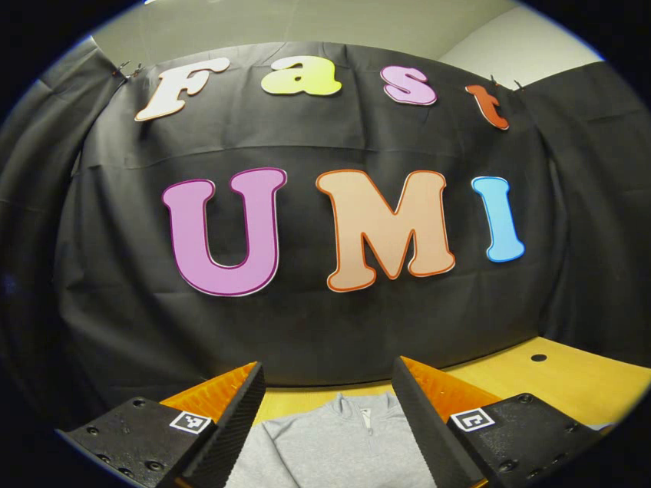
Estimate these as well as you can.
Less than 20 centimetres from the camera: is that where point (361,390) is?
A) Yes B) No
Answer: B
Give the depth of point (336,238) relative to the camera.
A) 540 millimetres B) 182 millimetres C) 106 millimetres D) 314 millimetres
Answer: A
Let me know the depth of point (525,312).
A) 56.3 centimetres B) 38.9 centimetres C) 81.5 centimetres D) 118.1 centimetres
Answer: A
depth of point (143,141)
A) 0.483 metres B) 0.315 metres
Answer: A
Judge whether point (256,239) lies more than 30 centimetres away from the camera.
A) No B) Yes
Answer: B
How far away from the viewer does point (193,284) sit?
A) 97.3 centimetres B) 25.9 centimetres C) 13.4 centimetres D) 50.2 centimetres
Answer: D
